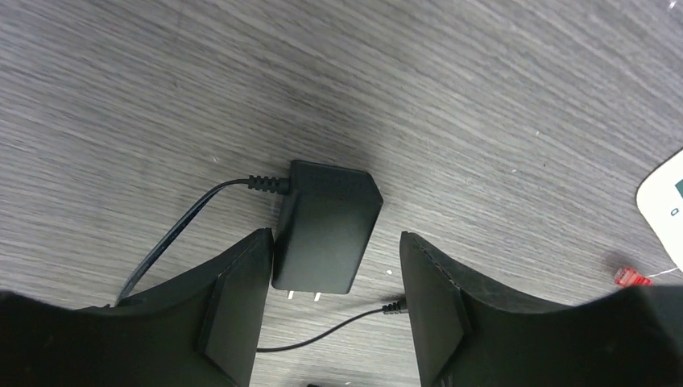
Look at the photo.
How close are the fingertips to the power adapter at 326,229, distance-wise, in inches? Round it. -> 1 inch
